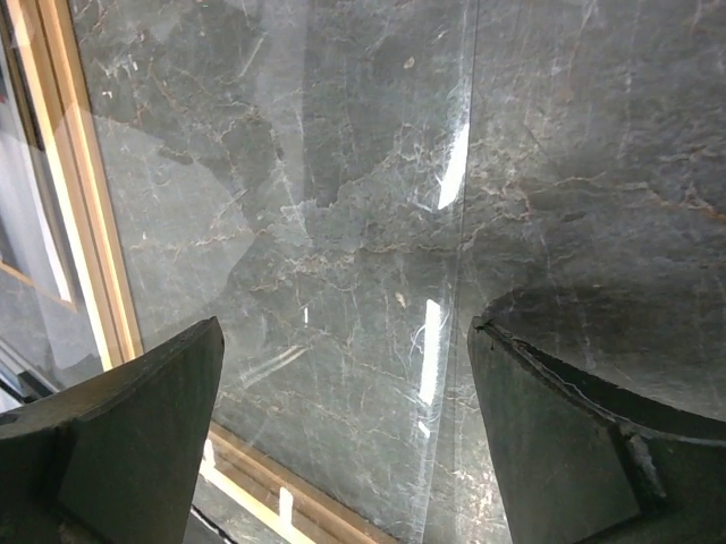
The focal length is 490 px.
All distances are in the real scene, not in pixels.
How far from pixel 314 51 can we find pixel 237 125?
0.162 ft

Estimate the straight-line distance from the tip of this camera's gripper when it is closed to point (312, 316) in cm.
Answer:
5.4

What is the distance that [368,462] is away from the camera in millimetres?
210

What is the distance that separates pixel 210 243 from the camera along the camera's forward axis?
0.229m

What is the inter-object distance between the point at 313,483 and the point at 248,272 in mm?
111

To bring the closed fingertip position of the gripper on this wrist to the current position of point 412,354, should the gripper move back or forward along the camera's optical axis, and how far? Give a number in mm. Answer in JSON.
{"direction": "forward", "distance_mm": 25}

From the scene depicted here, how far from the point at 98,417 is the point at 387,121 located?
0.112 m

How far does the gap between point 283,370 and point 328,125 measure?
0.381 ft

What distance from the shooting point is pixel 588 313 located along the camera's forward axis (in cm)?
13.1

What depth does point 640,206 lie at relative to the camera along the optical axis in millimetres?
115

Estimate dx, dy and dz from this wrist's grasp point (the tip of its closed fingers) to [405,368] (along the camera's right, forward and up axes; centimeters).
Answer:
(2.1, 2.9, -1.8)

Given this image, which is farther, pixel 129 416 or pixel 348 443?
pixel 348 443

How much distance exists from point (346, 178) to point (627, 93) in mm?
86

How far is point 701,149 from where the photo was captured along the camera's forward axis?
0.105 meters

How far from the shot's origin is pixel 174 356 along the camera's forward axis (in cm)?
10.8

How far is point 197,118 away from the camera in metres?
0.204

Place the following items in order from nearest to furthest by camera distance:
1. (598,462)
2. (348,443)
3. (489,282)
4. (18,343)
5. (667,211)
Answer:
(598,462)
(667,211)
(489,282)
(348,443)
(18,343)

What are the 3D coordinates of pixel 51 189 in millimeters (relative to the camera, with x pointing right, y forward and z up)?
(-205, 315, 54)

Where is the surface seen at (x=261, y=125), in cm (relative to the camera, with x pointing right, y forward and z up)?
(-3.8, 18.3, 5.5)

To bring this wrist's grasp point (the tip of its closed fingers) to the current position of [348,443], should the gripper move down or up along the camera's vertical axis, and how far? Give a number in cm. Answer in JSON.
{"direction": "down", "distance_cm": 5.8}

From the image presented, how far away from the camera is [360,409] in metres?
0.202

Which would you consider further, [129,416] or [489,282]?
[489,282]

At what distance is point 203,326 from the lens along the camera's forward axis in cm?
13.2

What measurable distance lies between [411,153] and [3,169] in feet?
1.197

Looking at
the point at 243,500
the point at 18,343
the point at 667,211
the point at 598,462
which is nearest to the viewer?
the point at 598,462

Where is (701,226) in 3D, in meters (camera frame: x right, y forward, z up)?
(0.074, 0.109, 0.010)

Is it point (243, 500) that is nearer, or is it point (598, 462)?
point (598, 462)
